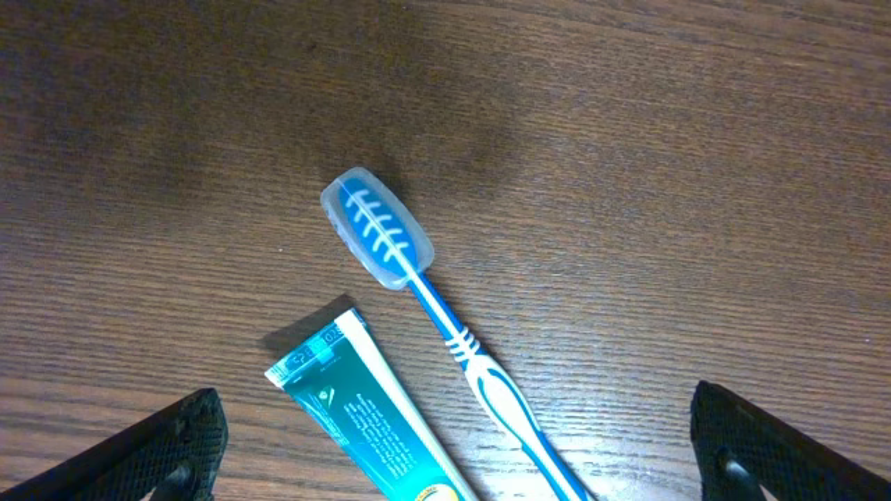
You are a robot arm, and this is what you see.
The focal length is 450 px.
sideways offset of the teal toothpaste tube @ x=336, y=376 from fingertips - 1.3 inches left.
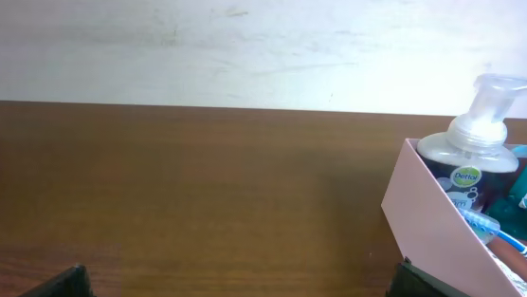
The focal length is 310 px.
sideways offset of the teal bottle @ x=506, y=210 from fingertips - 10.9 inches right.
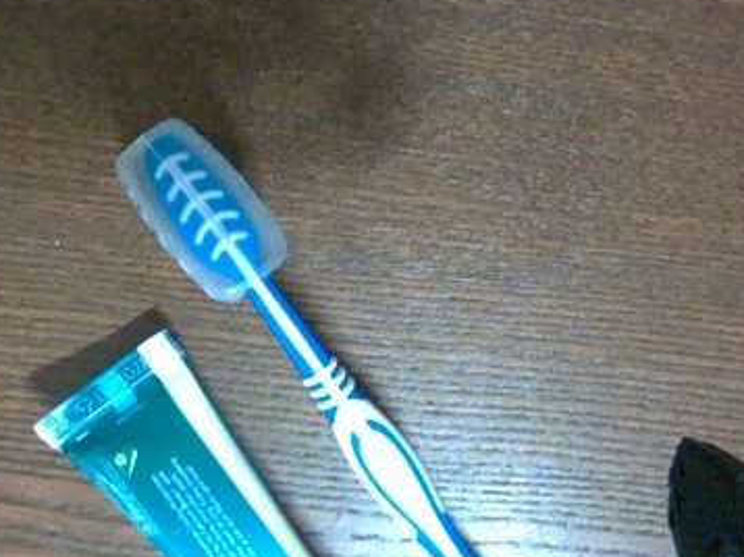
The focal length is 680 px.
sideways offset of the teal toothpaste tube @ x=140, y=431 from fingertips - 1.3 inches left.
